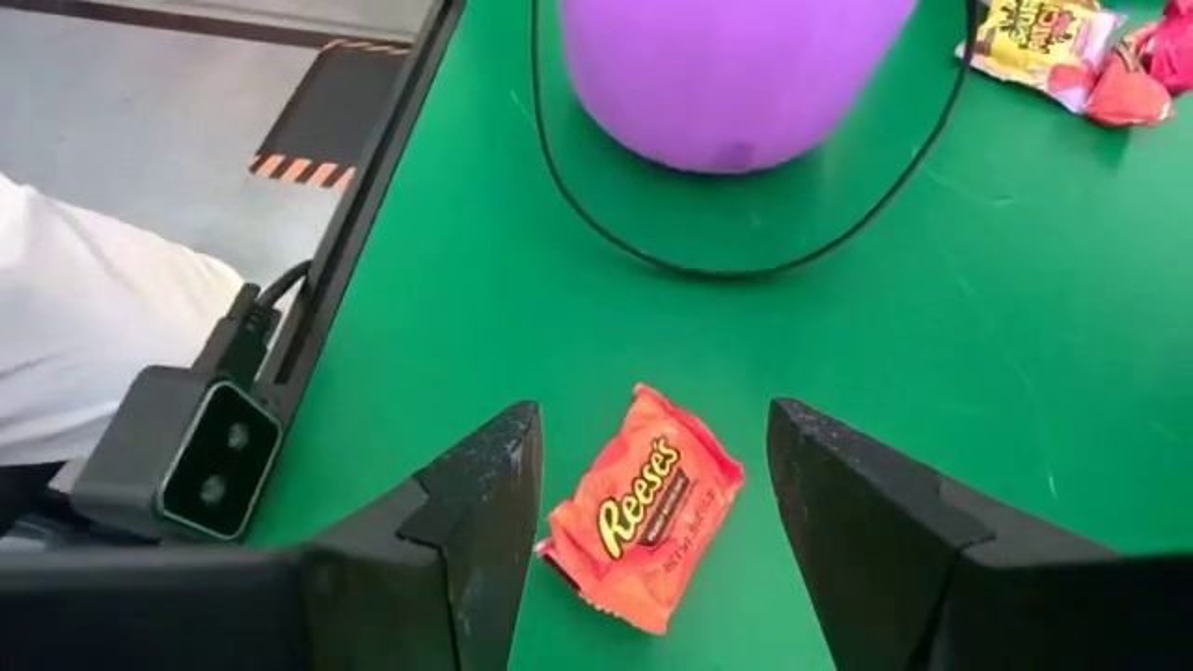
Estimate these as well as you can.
the purple bucket depth value	237 mm
the orange packet near <636, 524> width across	48 mm
the purple bucket near <718, 82> to the orange packet near <636, 524> straight line	169 mm
